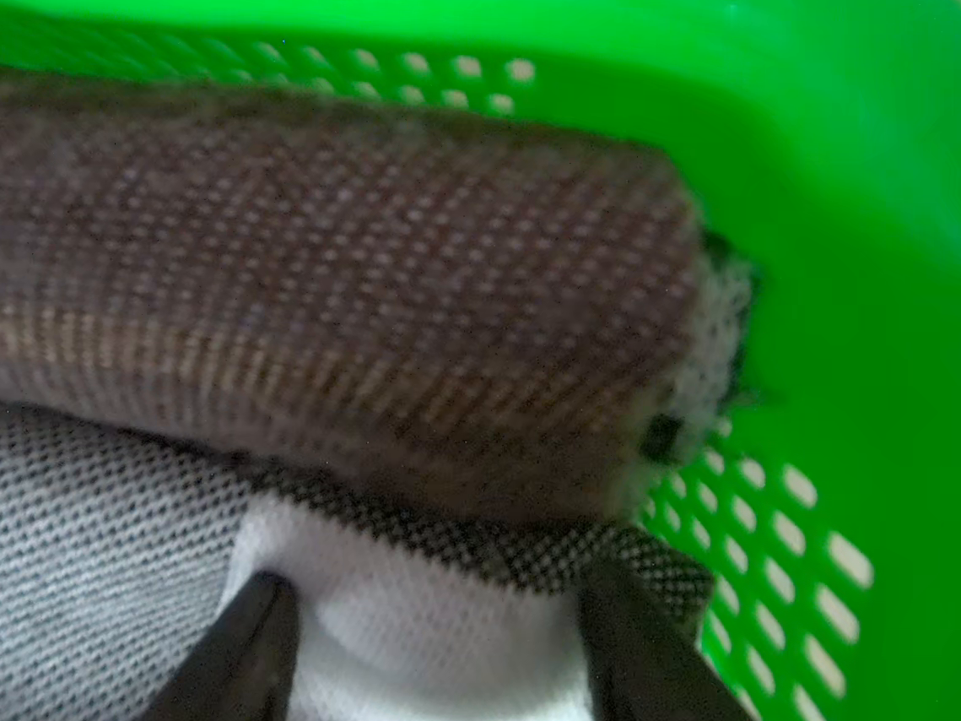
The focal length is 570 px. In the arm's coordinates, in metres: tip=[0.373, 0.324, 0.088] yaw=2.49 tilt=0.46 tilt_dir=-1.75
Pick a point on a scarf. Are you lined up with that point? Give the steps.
Scarf: pixel (12, 580)
Spot straight below the gripper: (428, 618)
Error right in the picture ~ -0.067 m
Error up in the picture ~ 0.005 m
Picture right, in the arm's axes = (cos(yaw), sin(yaw)) = (cos(2.49), sin(2.49)) = (-0.795, 0.606)
Picture up, in the arm's axes = (-sin(yaw), cos(yaw)) = (-0.606, -0.795)
Move = error right * picture right + error up * picture up = -0.067 * (-0.795, 0.606) + 0.005 * (-0.606, -0.795) = (0.050, -0.045) m
Target = tip + move = (0.373, 0.324) + (0.050, -0.045) = (0.423, 0.279) m
Distance to move = sqrt(0.050**2 + (-0.045)**2) = 0.067 m
Lined up (within 0.02 m)? 0.067 >= 0.02, so no
